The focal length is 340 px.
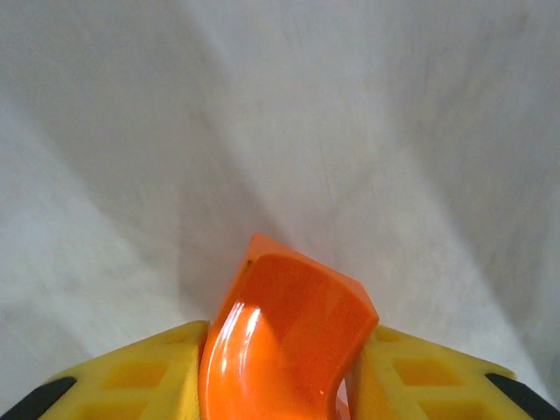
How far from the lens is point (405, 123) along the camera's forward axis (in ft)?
0.337

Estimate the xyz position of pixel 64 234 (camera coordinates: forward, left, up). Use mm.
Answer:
(112, 69, -8)

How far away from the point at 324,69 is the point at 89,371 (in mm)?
96

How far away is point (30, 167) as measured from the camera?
4.36 inches

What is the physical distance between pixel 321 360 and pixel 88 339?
0.270ft

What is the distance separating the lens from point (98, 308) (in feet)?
0.375

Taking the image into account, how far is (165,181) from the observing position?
109 mm

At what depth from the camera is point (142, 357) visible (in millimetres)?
70

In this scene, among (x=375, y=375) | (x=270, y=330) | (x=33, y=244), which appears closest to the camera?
(x=375, y=375)

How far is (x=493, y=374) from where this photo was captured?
0.062 m

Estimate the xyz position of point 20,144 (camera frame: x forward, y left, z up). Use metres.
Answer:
(0.110, 0.082, 0.021)

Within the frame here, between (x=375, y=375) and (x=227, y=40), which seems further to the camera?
(x=227, y=40)

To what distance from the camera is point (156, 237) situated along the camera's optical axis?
0.111m

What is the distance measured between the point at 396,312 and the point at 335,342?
0.039 m

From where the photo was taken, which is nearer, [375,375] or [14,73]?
[375,375]

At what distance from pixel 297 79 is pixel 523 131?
0.227ft

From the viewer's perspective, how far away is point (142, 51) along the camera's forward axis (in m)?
0.105

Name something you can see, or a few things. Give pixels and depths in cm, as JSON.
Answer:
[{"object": "orange curved brick", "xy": [289, 315], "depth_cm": 8.9}]
